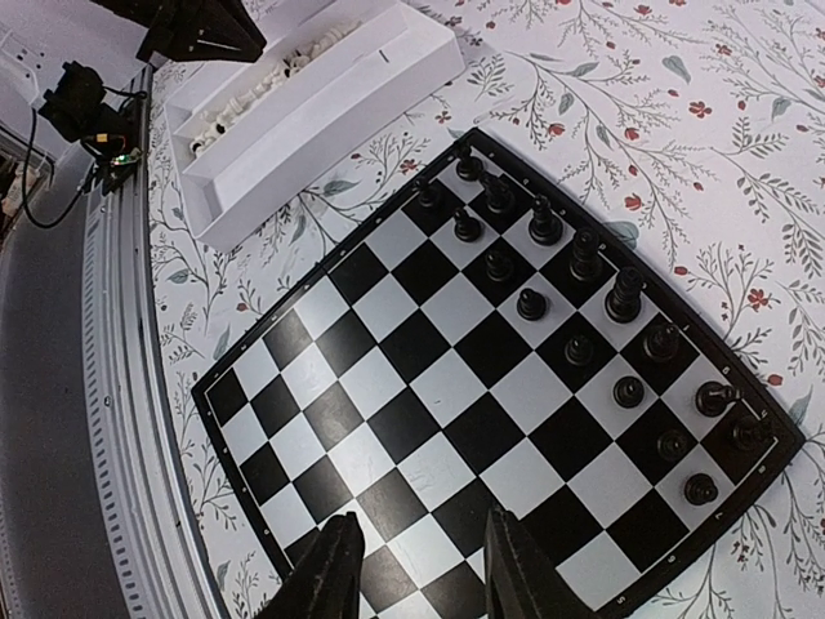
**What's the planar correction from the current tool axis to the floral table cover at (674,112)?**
182 mm right, then 103 mm up

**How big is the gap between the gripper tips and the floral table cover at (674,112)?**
about 305 mm

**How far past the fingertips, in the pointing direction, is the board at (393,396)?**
about 135 mm

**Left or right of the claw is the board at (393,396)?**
left

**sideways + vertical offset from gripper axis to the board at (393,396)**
12 mm left, then 61 mm down

